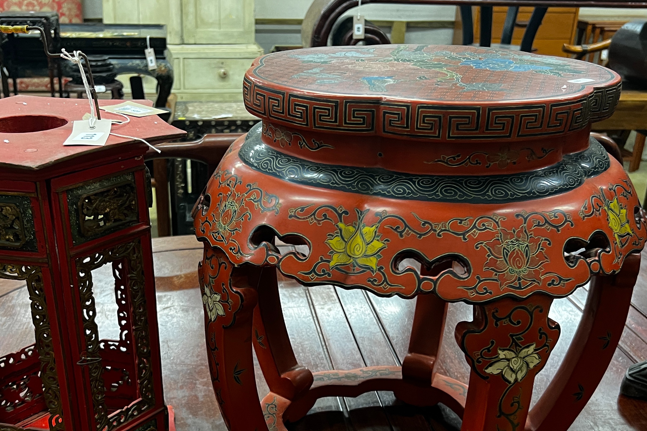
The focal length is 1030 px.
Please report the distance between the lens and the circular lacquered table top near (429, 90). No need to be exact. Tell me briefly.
907mm or so.
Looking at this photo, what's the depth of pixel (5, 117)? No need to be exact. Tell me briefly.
1031mm, roughly.
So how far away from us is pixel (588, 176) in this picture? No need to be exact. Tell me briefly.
Approximately 927mm.
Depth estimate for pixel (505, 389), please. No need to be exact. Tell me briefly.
902mm, roughly.
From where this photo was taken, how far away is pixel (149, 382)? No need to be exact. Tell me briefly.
That's 1098mm.
